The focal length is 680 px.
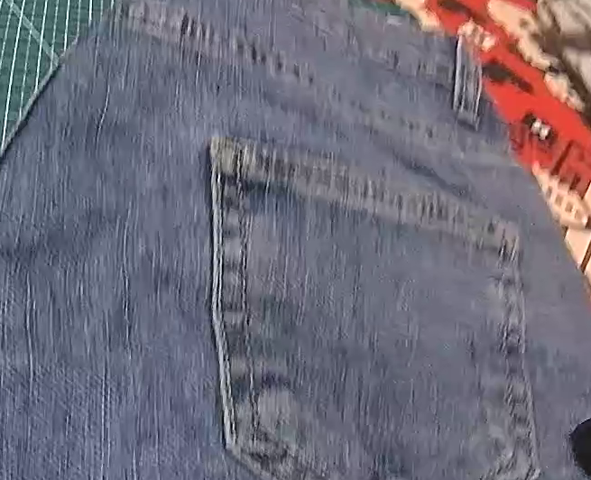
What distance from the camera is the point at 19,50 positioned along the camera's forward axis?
238mm

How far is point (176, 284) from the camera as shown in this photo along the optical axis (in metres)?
0.175

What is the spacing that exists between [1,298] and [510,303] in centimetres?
16.0

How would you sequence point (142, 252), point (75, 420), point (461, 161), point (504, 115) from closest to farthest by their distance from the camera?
point (75, 420), point (142, 252), point (461, 161), point (504, 115)

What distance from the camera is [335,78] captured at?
0.247 meters

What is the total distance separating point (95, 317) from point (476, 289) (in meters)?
0.123

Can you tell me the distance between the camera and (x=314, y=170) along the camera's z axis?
0.215 m

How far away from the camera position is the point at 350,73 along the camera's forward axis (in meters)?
0.254

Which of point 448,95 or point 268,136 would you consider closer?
point 268,136

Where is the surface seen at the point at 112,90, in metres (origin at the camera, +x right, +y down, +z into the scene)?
(-0.055, -0.046, 0.196)

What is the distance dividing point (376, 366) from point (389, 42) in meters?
0.161

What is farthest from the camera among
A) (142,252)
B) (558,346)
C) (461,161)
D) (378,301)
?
(461,161)

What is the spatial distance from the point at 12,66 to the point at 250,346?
0.479 feet

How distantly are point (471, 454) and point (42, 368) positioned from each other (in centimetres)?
11.8

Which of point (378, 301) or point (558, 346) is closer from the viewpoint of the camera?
point (378, 301)

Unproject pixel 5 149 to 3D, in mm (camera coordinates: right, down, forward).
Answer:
(-78, -27, 170)

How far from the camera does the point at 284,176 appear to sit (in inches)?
8.24

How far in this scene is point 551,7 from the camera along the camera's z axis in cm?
42.8

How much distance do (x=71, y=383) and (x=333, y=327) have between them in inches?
2.90

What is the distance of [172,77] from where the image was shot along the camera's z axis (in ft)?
0.680

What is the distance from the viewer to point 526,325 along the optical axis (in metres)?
0.217

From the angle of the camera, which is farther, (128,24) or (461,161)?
(461,161)

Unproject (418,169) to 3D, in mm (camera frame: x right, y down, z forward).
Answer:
(44, -26, 241)
